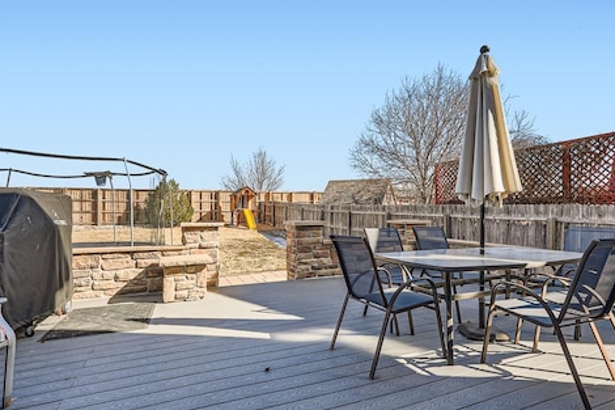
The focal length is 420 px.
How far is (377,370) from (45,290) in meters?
3.13

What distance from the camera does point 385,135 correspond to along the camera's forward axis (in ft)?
49.9

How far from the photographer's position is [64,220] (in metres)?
4.62

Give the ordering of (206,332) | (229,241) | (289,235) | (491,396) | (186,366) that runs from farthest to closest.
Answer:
(229,241) > (289,235) > (206,332) > (186,366) > (491,396)

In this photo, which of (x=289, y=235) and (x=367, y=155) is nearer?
(x=289, y=235)

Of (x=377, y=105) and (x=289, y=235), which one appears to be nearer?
(x=289, y=235)

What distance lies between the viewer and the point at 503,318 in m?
4.21

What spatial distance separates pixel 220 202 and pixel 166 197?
538 inches

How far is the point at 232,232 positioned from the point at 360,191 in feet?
17.6

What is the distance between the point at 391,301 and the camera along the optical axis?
9.51ft

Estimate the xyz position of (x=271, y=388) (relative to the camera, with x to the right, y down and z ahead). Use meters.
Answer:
(-0.22, 1.12, 2.59)

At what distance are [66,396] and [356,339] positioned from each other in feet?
6.95

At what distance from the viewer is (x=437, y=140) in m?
14.3

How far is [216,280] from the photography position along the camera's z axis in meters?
6.11

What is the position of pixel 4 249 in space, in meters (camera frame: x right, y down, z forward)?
(-2.49, 0.36, 3.50)

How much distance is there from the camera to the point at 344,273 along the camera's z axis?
3.23 m

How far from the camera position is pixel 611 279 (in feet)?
8.33

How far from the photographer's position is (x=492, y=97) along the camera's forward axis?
3.57 meters

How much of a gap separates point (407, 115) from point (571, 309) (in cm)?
1282

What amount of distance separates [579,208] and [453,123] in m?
9.76

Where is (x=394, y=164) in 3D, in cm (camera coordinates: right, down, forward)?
(312, -146, 1510)

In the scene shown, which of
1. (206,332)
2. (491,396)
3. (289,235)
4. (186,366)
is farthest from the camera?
(289,235)
